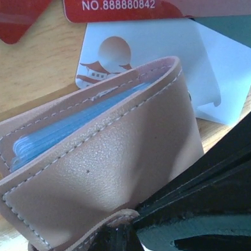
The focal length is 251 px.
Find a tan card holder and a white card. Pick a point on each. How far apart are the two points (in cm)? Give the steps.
Tan card holder: at (104, 166), depth: about 7.9 cm
White card: at (218, 57), depth: about 9.9 cm
Difference across the image: about 6.1 cm
Depth difference = 9.9 - 7.9 = 2.0 cm
Total distance = sqrt(difference across the image^2 + depth difference^2) = sqrt(6.1^2 + 2.0^2) = 6.4 cm
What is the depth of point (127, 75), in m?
0.082
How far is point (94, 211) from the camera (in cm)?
8.3
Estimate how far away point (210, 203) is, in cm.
6.6
